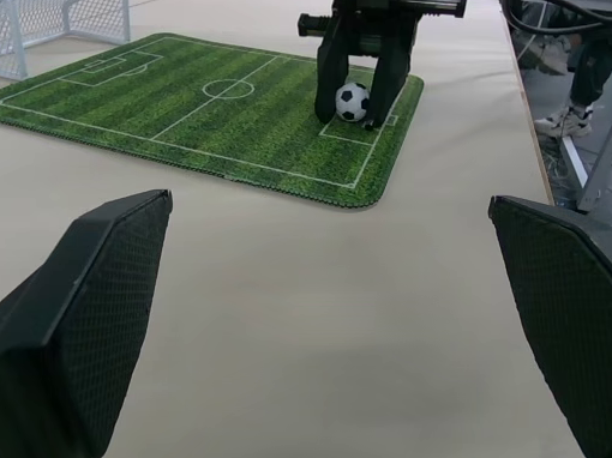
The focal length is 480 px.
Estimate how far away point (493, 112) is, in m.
0.300
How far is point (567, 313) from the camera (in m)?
0.074
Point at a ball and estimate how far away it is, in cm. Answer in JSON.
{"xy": [353, 103], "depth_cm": 26.3}
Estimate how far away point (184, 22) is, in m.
0.450
